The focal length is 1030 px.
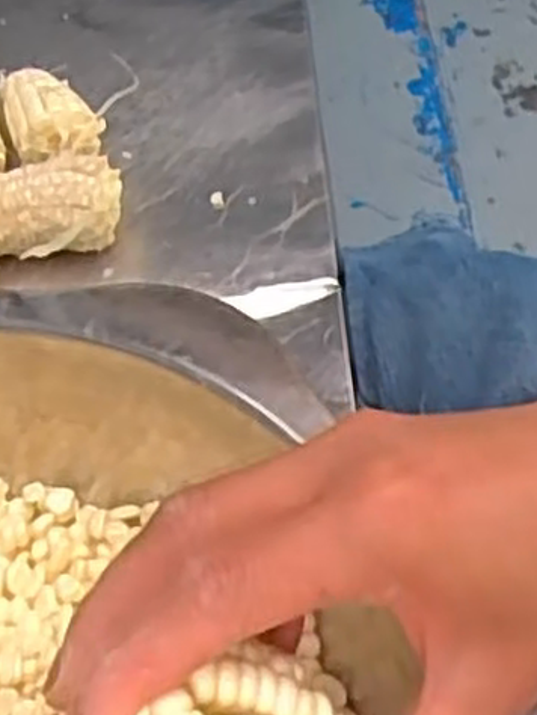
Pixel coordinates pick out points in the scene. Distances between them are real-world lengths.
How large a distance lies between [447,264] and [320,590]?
0.839ft

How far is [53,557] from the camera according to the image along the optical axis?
40.0cm

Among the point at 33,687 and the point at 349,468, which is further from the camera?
the point at 33,687

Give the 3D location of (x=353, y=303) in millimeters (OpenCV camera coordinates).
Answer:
(40, -26, 490)

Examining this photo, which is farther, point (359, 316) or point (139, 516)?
point (359, 316)

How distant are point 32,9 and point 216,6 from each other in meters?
0.116

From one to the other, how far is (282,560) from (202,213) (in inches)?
12.09

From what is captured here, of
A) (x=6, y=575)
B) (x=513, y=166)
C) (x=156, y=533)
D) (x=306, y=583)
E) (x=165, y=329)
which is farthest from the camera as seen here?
(x=513, y=166)

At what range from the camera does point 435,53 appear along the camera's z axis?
56.00 inches

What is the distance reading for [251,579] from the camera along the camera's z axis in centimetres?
23.5

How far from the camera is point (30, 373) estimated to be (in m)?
0.383

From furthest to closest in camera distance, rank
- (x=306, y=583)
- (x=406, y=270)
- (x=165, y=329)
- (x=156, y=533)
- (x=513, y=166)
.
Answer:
(x=513, y=166), (x=406, y=270), (x=165, y=329), (x=156, y=533), (x=306, y=583)

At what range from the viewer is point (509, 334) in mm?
441

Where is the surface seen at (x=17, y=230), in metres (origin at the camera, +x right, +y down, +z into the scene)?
(-0.122, -0.062, 0.492)

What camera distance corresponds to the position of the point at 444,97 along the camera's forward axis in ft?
4.551

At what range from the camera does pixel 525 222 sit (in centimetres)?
127.8

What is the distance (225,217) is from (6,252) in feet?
0.360

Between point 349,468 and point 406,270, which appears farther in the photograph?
point 406,270

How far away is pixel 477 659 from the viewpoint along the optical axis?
10.12 inches

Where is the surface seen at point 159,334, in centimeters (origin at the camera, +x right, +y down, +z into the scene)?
(-3.8, -0.9, 36.0)

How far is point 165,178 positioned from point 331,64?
35.63 inches

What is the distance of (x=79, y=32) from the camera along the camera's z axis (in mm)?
588

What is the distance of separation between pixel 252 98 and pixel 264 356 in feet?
0.815
